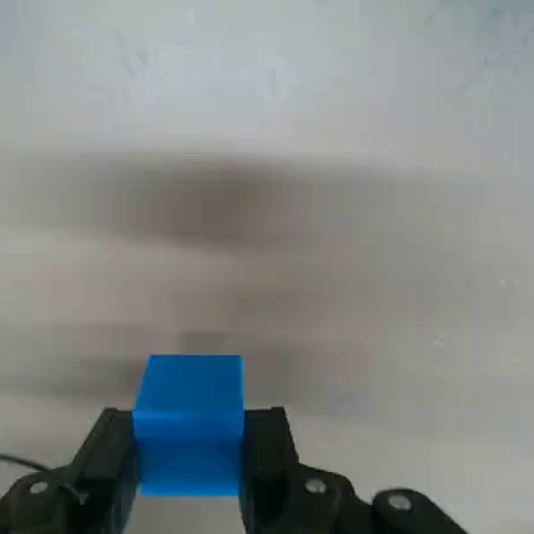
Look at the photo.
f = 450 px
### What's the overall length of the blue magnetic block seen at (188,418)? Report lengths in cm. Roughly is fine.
4 cm

